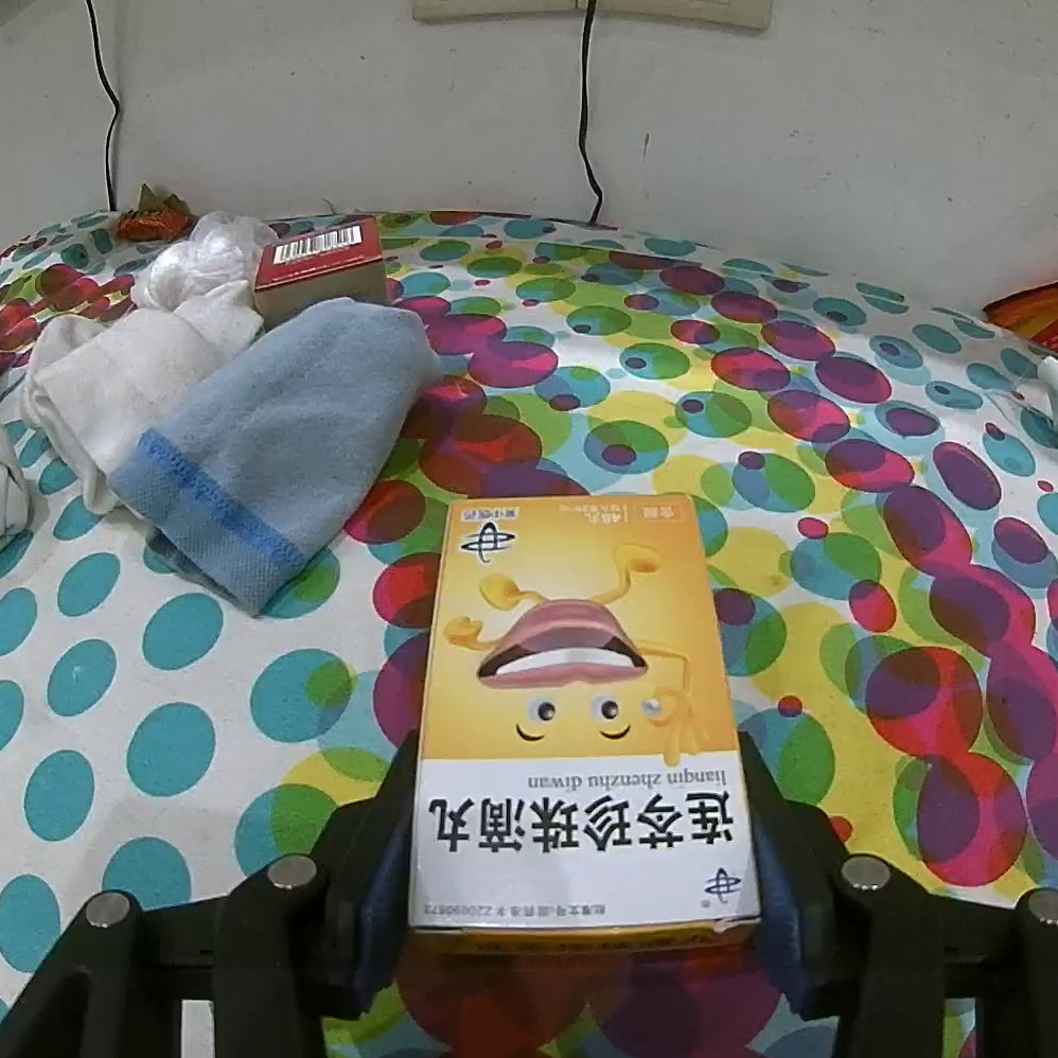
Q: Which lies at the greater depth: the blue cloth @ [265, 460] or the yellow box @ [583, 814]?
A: the blue cloth
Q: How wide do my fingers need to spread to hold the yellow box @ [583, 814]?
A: 5.1 centimetres
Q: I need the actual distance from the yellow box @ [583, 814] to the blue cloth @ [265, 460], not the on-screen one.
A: 11.8 centimetres
